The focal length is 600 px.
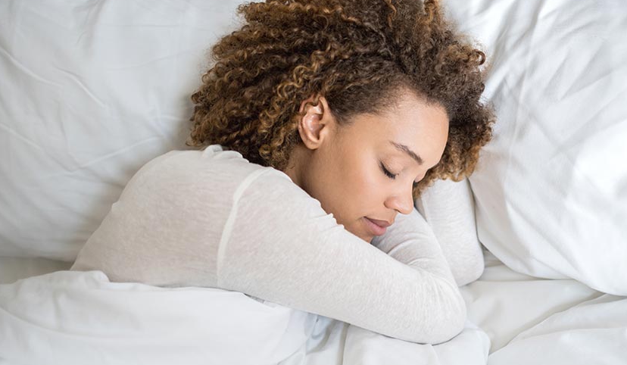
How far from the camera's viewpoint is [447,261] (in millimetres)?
1188

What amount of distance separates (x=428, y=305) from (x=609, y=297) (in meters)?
0.39

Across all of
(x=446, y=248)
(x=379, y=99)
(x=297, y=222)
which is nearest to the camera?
(x=297, y=222)

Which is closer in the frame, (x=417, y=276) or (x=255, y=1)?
(x=417, y=276)

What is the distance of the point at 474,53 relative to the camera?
109 centimetres

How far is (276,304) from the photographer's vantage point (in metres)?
0.94

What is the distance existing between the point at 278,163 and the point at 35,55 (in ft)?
1.65

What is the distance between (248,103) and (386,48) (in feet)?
0.88

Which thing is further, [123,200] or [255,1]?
[255,1]

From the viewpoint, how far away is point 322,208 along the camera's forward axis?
983mm

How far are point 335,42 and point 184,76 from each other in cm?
33

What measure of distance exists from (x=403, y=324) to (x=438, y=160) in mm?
300

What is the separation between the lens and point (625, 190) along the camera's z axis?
100 cm

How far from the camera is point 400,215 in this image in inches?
46.2

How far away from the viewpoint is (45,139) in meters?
1.13

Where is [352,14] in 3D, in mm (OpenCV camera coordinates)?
(68, -294, 1036)

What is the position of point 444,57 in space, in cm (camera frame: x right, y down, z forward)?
(23, -22, 105)

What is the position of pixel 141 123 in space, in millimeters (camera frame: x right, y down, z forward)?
(-331, -115, 1157)

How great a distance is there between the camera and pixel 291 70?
105 centimetres

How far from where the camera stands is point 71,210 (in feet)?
3.84

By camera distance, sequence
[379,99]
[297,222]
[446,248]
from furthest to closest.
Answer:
1. [446,248]
2. [379,99]
3. [297,222]

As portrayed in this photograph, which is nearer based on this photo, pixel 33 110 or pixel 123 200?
pixel 123 200

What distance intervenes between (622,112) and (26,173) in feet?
3.55
